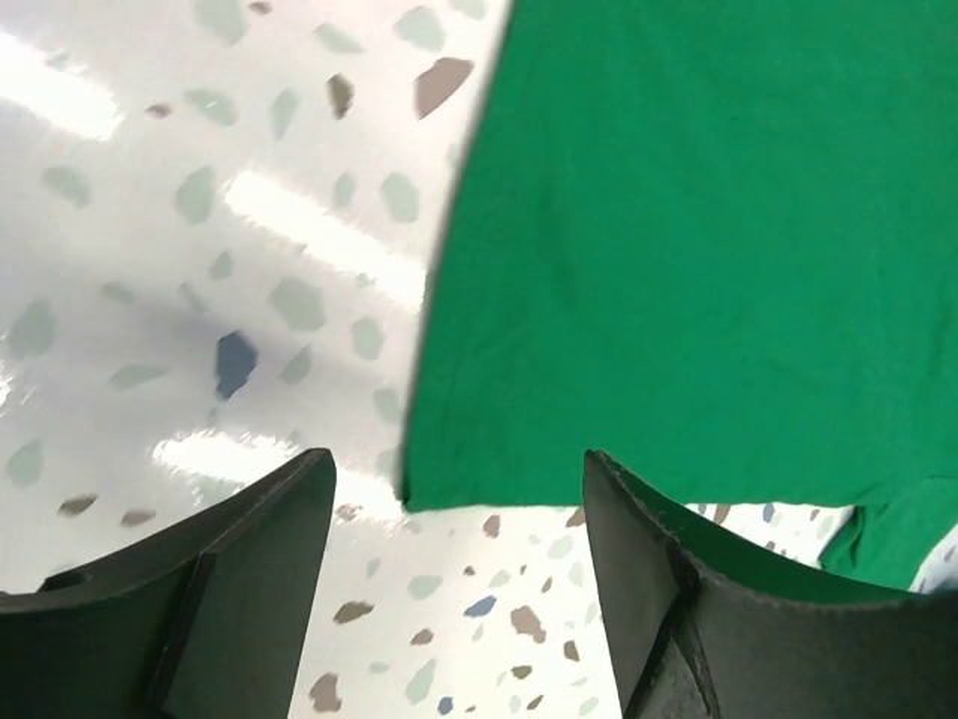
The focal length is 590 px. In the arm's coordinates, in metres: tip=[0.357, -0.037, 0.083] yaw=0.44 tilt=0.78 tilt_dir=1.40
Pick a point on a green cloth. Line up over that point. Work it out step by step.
Green cloth: pixel (696, 283)
Where the gripper would land: (362, 391)
Offset right in the image ≈ 0.170 m
Offset up in the image ≈ 0.032 m
Image right, in the arm's axes = (cos(yaw), sin(yaw)) = (cos(0.44), sin(0.44)) = (0.905, 0.426)
Image up, in the arm's axes = (-sin(yaw), cos(yaw)) = (-0.426, 0.905)
Move = offset right * image right + offset up * image up = 0.170 * (0.905, 0.426) + 0.032 * (-0.426, 0.905) = (0.140, 0.101) m
Target = tip + move = (0.357, -0.037) + (0.140, 0.101) = (0.497, 0.064) m
Distance to move = sqrt(0.140^2 + 0.101^2) = 0.173 m
Lined up before the move (within 0.02 m)? 0.173 >= 0.02, so no
